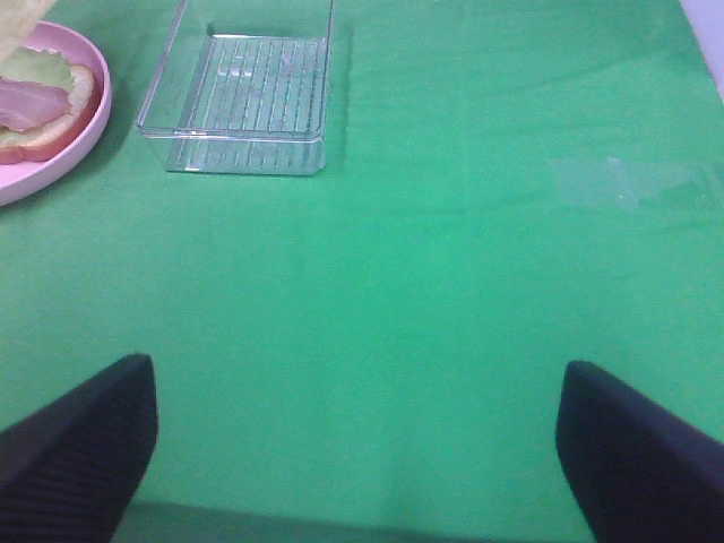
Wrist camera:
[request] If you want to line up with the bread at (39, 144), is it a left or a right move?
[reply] Left.
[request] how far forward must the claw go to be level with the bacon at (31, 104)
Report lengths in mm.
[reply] About 346 mm.
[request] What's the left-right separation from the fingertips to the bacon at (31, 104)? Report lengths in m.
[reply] 0.242 m to the left.
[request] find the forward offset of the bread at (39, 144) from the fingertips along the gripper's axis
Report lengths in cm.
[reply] About 32.2 cm.
